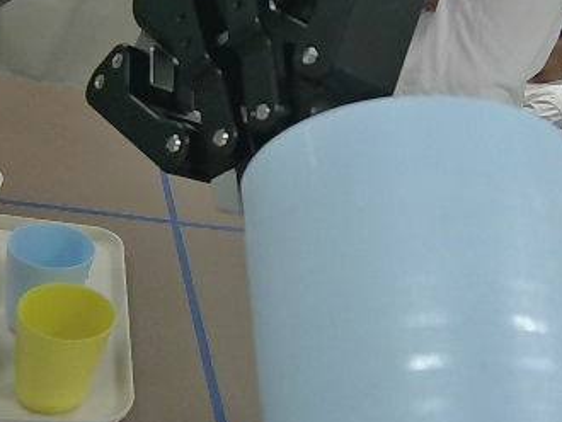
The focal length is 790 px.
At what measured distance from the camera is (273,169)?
0.162 metres

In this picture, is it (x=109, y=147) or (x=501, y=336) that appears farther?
(x=109, y=147)

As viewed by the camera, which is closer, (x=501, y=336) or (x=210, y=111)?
(x=501, y=336)

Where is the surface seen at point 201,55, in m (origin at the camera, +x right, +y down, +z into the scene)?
(-0.023, -0.045, 0.226)

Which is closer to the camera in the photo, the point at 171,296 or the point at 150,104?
the point at 150,104

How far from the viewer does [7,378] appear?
2.245 ft

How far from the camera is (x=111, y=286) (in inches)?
32.95

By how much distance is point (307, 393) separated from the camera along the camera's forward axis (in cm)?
14.7

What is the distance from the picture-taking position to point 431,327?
0.453 ft

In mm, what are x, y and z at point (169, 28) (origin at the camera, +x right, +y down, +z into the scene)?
(-34, -56, 241)

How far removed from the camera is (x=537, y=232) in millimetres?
146

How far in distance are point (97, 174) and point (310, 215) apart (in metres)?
0.940

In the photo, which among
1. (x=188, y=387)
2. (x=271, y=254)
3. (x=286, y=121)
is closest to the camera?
(x=271, y=254)

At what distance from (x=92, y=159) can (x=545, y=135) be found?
98.3cm

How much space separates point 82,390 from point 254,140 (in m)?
0.502

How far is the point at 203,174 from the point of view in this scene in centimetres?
23.0

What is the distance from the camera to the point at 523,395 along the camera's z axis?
0.451 ft

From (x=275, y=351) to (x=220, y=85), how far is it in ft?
0.302

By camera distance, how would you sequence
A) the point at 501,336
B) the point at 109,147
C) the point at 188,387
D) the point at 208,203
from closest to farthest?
the point at 501,336 < the point at 188,387 < the point at 208,203 < the point at 109,147

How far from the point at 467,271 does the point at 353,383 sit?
2.8cm

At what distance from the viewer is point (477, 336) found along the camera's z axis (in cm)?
13.8

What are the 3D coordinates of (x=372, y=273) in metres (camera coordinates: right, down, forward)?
(0.016, 0.011, 0.143)
